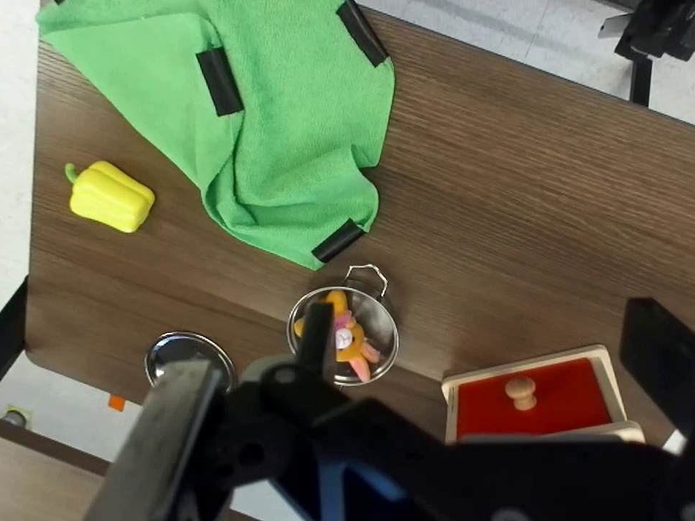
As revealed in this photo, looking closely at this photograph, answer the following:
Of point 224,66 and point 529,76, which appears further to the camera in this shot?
point 224,66

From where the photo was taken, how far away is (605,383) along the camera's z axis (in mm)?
403

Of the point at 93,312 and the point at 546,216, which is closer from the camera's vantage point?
the point at 546,216

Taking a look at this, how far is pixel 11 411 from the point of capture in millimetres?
1778

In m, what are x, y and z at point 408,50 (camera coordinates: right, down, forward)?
(0.046, -0.158, 0.396)

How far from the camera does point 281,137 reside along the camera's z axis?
17.55 inches

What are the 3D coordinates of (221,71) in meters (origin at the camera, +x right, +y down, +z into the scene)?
(-0.099, -0.150, 0.433)

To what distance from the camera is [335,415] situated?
0.093m

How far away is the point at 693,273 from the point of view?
1.325 ft

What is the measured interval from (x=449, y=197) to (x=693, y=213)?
7.36 inches

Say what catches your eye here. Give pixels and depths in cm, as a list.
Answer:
- orange toy (356, 346): 48.2 cm
- cloth (290, 130): 44.2 cm
- pot (384, 320): 49.1 cm
- lid (181, 346): 55.7 cm
- yellow pepper (111, 197): 48.0 cm
- knob (520, 391): 39.8 cm

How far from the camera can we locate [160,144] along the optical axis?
47.3 centimetres

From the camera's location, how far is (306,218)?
1.519 feet

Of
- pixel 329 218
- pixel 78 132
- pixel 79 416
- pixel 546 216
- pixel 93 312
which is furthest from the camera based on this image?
pixel 79 416

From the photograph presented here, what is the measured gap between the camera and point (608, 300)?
43.0 cm

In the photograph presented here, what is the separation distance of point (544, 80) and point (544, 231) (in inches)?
4.62

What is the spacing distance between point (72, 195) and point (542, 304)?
42.2 centimetres

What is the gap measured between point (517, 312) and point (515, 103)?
178 mm
